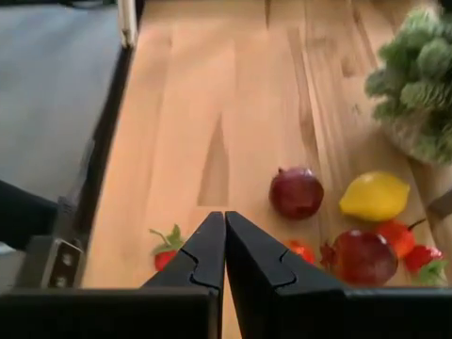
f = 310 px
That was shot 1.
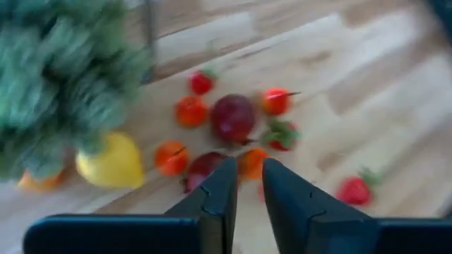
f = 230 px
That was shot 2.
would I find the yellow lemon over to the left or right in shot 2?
left

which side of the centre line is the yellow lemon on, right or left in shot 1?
right

